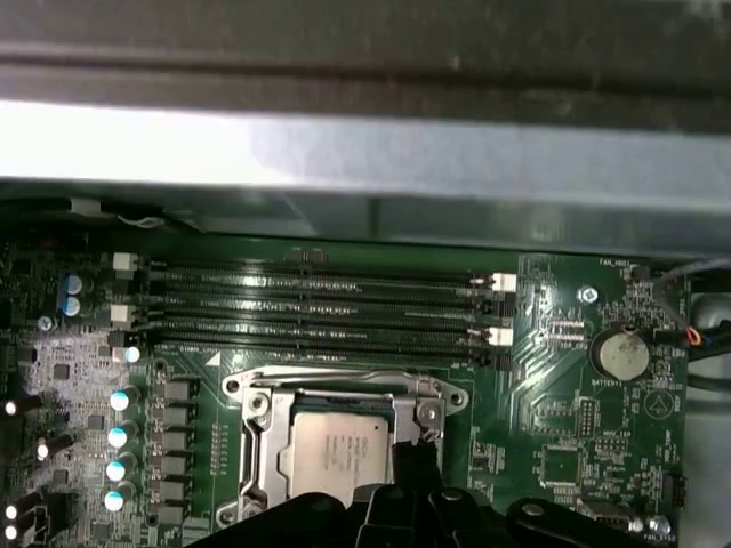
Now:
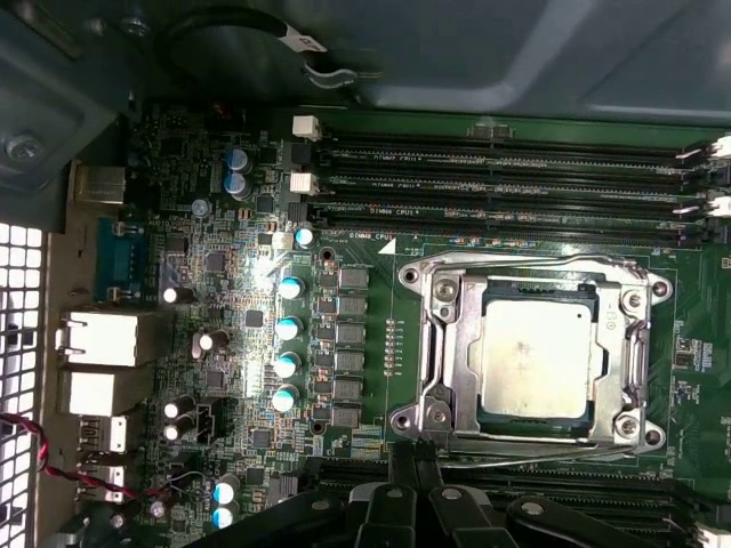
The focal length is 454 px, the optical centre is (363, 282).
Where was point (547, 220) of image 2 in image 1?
[356, 337]
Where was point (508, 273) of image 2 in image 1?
[317, 386]
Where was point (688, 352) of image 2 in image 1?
[483, 455]
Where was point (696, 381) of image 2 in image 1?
[490, 481]
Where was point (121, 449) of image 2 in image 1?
out of view
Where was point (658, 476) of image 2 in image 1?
out of view
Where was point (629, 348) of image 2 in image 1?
hidden
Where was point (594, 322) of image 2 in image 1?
[391, 432]
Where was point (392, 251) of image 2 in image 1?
[217, 363]
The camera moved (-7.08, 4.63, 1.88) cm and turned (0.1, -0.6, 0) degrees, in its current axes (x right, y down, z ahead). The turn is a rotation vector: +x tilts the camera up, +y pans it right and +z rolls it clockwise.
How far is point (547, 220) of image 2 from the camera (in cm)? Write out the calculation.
In image 1: (356, 337)
Lens distortion: small
Corrected for the turn = (356, 337) rotated by (-0.1, 0.6, 0) degrees = (361, 338)
Parallax in x = 361 − 547 = -186 px
Pixels from centre = 361 − 363 = -2 px
Depth = (focal length × move right − pixels from centre × move ahead) / parallax = (454 × (-7.08) − (-2) × 1.88) / (-186) = (-3214.32 − (-3.76)) / (-186) = -3210.56 / (-186) = 17.3 cm
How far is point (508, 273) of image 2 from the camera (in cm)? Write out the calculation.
In image 1: (317, 386)
Lens distortion: small
Corrected for the turn = (317, 386) rotated by (-0.1, 0.6, 0) degrees = (322, 387)
Parallax in x = 322 − 508 = -186 px
Pixels from centre = 322 − 363 = -41 px
Depth = (focal length × move right − pixels from centre × move ahead) / parallax = (454 × (-7.08) − (-41) × 1.88) / (-186) = (-3214.32 − (-77.08)) / (-186) = -3137.24 / (-186) = 16.9 cm
